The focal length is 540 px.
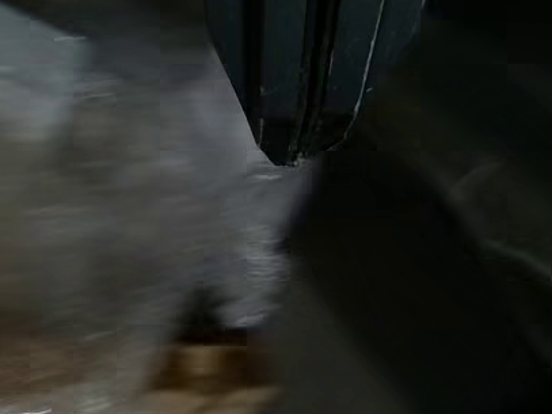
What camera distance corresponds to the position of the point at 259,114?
0.290ft

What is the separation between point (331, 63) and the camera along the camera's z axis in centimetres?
8.0

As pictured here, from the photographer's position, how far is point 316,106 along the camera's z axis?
0.289 ft

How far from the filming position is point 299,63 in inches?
3.17

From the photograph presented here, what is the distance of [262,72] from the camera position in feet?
0.267

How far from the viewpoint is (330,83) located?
84 millimetres
